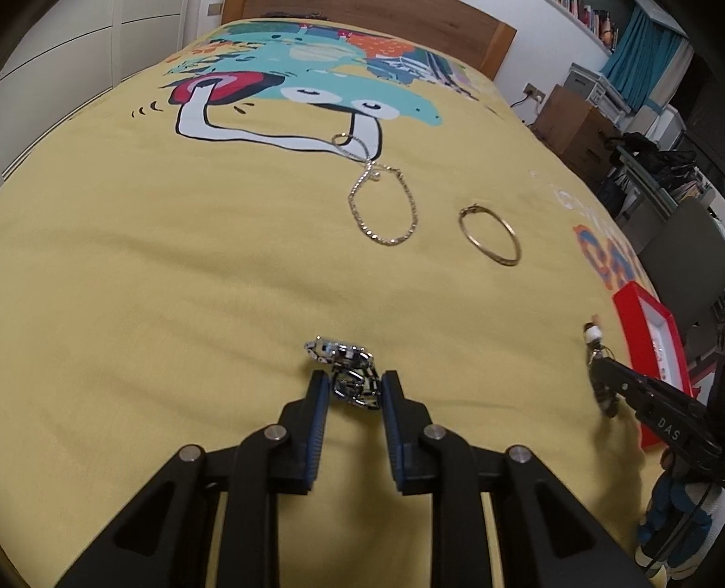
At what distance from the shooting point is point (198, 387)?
0.11 meters

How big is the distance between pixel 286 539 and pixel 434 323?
13.8 centimetres

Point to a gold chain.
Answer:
[382, 206]

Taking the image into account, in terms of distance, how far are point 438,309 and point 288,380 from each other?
0.10m

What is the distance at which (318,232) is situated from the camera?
17.7 cm

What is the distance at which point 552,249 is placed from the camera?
25.7 cm

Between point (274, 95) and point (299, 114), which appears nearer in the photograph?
point (299, 114)

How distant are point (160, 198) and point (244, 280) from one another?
0.11 metres

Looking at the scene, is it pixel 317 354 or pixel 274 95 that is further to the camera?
pixel 274 95

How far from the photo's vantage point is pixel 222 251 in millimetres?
152

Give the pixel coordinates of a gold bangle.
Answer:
(489, 233)

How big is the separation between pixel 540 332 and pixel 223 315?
210 millimetres

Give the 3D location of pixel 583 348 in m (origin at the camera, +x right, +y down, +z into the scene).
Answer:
(0.190, 0.044, 0.187)

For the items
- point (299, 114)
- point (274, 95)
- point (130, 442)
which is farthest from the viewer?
point (274, 95)

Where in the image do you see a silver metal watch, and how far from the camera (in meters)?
[345, 362], 0.118 meters

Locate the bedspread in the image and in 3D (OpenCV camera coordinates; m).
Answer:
(174, 270), at (-0.107, -0.015, 0.137)

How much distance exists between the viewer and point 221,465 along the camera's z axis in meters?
0.06

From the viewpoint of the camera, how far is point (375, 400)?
0.12 m

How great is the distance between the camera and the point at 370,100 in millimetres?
364

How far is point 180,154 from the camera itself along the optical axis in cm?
19.8

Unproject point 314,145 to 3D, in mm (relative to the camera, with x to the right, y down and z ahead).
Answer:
(-44, -139, 238)
